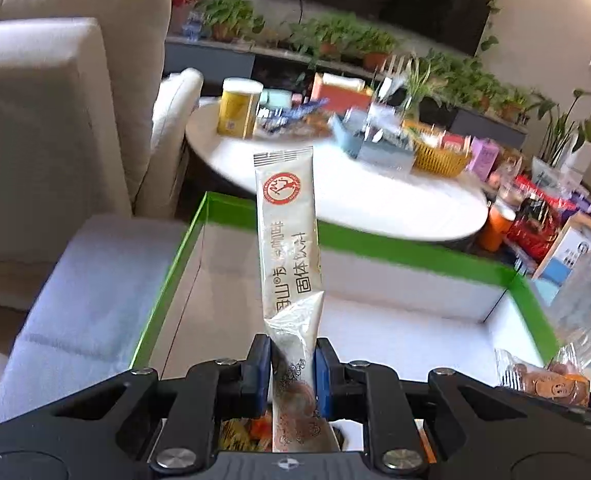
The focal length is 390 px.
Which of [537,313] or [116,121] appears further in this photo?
[116,121]

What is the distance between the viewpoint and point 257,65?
77.86 inches

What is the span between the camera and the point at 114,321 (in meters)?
0.238

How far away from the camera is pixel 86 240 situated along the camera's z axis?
295 mm

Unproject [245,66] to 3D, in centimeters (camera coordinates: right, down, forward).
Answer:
(-27.1, -95.4, 195.7)

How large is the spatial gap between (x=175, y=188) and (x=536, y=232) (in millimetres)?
833

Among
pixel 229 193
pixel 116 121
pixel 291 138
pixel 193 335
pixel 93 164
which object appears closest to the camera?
pixel 193 335

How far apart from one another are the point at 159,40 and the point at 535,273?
0.819 meters

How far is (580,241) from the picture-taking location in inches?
23.80

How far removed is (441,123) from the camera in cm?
224.8

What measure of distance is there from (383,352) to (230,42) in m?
2.086

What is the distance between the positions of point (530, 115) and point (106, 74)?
281.1 cm

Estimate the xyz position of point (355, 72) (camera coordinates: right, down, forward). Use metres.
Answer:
(0.341, -0.946, 2.021)

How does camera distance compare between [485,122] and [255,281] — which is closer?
[255,281]

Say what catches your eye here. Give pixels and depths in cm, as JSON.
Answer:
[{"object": "tall beige drink-powder stick sachet", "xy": [288, 241], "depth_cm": 15.5}, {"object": "green-rimmed white box", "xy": [412, 254], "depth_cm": 28.5}]

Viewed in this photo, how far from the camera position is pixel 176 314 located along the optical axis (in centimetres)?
22.8

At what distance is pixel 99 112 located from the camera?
346mm

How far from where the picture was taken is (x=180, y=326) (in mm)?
243
